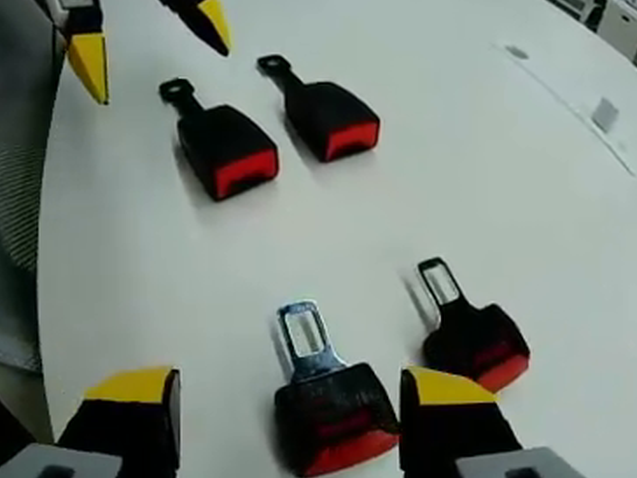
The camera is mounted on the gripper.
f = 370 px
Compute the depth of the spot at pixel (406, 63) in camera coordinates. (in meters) Looks like 0.409 meters.
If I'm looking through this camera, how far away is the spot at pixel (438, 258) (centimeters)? Roughly 23.2 centimeters from the viewpoint.
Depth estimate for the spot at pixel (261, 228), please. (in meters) It's about 0.236 meters away.
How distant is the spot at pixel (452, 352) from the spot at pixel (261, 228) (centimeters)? That's roughly 13.8 centimeters.
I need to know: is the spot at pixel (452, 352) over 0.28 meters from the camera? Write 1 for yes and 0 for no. 0
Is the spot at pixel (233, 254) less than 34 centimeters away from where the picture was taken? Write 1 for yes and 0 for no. 1
